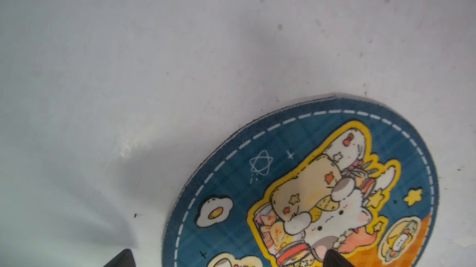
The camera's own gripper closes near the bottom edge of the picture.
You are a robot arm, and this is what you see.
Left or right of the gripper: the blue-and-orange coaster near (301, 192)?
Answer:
Right for the blue-and-orange coaster near (301, 192).
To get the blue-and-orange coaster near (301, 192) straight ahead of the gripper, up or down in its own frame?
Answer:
It's up in the gripper's frame.
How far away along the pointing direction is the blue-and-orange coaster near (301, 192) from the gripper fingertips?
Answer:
20 millimeters.
